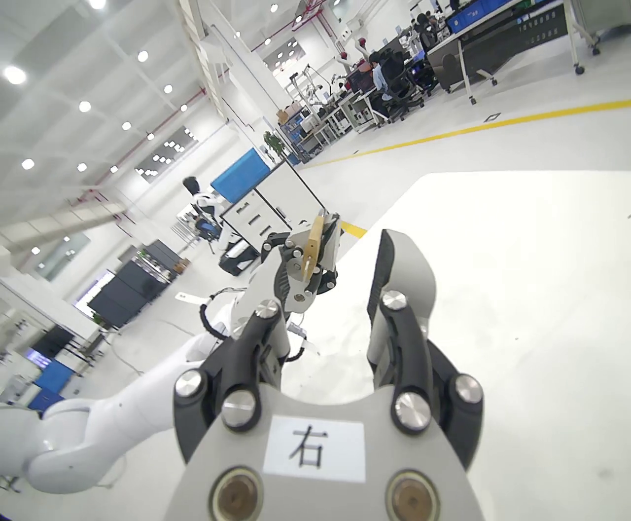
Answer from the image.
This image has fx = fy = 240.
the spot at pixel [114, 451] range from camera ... 13 inches
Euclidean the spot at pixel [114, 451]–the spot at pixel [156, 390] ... 5 inches
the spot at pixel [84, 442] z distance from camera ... 12 inches
